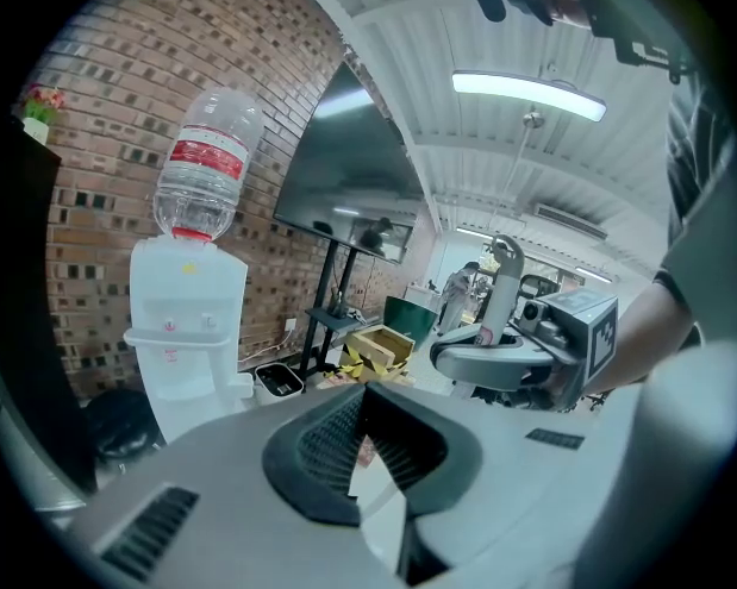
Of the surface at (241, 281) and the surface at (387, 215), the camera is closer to the surface at (241, 281).
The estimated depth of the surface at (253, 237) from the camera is 0.831 metres.
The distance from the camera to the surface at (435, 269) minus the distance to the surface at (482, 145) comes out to 3.756 metres.
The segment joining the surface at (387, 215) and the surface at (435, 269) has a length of 4.745 metres.
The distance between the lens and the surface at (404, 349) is 1.268 metres.
